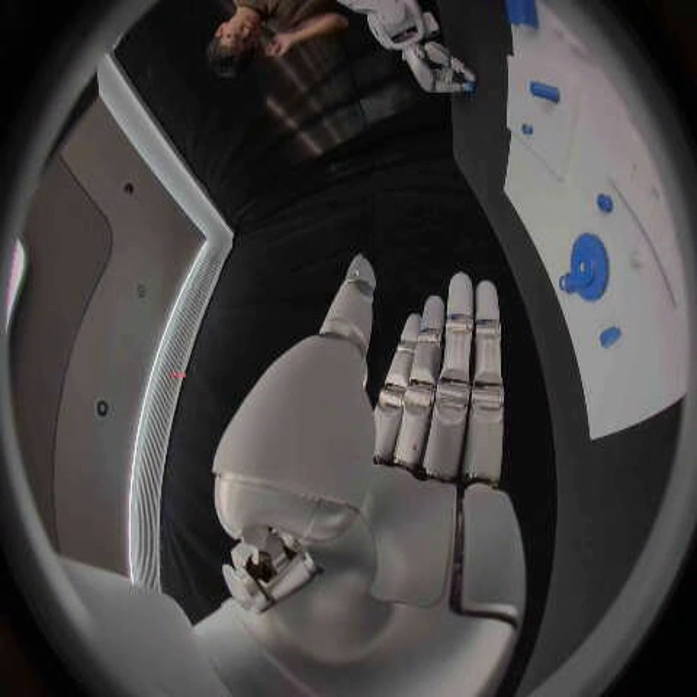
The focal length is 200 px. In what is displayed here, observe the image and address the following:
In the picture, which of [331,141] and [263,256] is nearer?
[331,141]

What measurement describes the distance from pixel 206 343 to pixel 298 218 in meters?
0.999

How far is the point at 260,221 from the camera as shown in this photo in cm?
159.3

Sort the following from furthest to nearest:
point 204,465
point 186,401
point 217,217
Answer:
point 217,217 → point 186,401 → point 204,465

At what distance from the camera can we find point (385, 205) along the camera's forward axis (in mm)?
961

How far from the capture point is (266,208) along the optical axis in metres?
1.476

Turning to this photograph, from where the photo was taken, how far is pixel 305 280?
1.027m

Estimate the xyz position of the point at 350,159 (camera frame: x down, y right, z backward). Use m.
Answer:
(-1.027, 0.014, -1.111)

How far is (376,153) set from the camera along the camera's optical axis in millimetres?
1035

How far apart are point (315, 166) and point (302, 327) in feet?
3.259

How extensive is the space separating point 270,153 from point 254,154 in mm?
129

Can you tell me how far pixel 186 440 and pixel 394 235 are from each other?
1.545 meters

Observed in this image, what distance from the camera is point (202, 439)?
898 millimetres

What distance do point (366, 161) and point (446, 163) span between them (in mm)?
517

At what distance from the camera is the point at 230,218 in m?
1.552

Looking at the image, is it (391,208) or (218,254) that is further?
(218,254)

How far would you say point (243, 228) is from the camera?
1658 mm

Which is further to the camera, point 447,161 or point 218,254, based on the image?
point 218,254

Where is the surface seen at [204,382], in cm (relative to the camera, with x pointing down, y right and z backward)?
(18.3, -93.7, -106.9)

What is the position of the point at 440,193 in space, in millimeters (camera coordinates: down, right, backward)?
(-620, 463, -816)

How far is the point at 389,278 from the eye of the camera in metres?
0.790

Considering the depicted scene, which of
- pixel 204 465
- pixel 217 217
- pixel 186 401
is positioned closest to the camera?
pixel 204 465

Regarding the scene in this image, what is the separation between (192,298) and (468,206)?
6.470 feet
